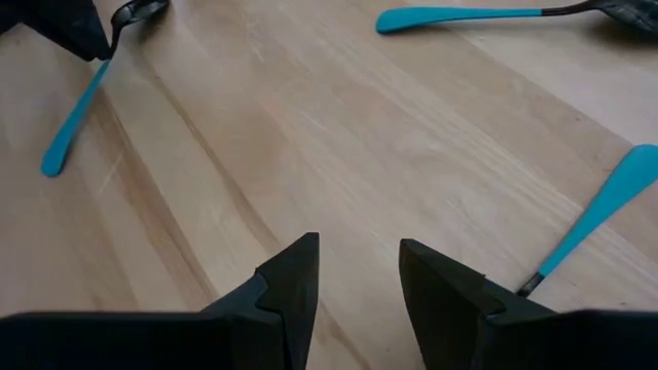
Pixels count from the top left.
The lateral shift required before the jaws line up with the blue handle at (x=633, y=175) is 0.149 m to the right.
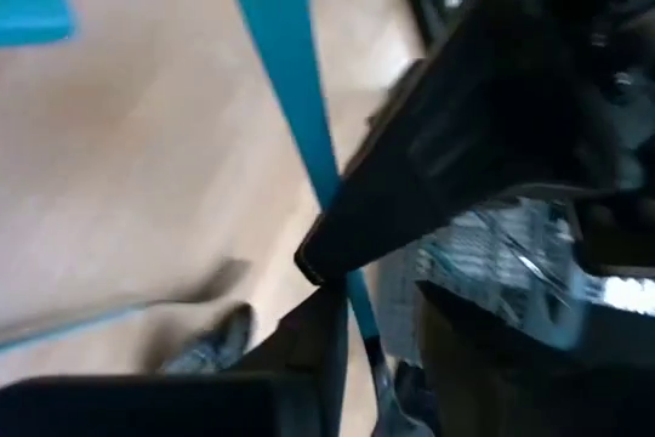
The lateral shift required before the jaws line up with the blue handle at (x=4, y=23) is 0.145 m to the left.
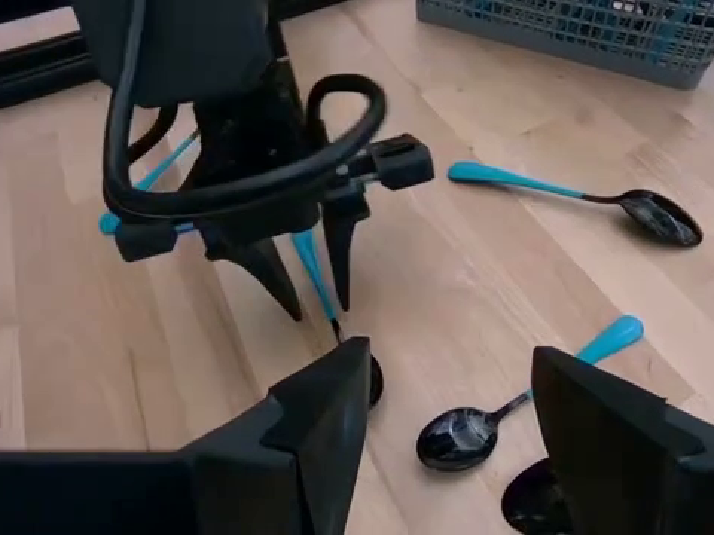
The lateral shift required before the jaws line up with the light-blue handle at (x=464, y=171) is 0.033 m to the right.
